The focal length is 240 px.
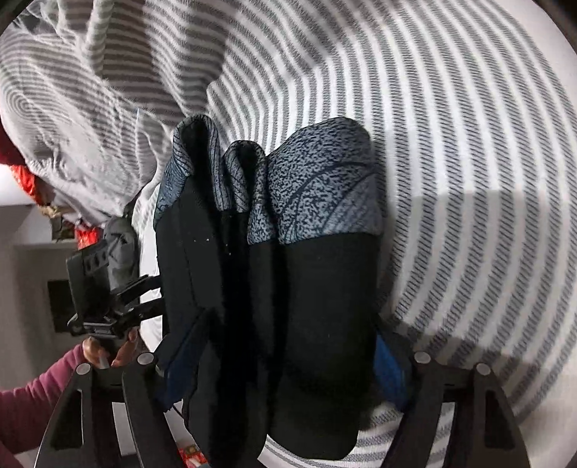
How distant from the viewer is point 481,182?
7.9 cm

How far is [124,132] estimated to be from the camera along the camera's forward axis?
30.1 cm

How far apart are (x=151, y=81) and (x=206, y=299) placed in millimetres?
263

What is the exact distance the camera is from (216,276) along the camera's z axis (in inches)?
4.17

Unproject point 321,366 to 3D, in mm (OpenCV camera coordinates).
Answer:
(14, 55, 87)

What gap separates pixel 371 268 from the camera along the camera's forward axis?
3.58 inches

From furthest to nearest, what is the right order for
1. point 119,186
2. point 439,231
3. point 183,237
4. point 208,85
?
1. point 119,186
2. point 208,85
3. point 183,237
4. point 439,231

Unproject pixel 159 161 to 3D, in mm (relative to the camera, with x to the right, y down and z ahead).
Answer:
(-222, -129, 354)

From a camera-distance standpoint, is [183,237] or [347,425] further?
[183,237]

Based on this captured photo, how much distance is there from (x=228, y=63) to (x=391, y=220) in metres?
0.20

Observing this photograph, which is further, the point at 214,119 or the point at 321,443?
the point at 214,119

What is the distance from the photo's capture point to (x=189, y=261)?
5.13 inches

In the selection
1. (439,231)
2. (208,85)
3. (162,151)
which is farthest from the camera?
(162,151)

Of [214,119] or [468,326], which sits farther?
[214,119]

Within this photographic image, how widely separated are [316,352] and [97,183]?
681 mm

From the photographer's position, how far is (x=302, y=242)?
9.6 cm

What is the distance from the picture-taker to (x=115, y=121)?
0.28 metres

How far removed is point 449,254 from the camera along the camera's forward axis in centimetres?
8.8

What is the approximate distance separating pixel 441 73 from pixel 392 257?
4.41 inches

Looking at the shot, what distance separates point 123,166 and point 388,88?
0.49 meters

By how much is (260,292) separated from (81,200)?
3.309ft

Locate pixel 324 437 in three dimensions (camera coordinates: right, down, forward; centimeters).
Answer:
(1.9, 9.8, 8.2)

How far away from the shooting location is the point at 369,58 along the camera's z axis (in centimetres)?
12.6
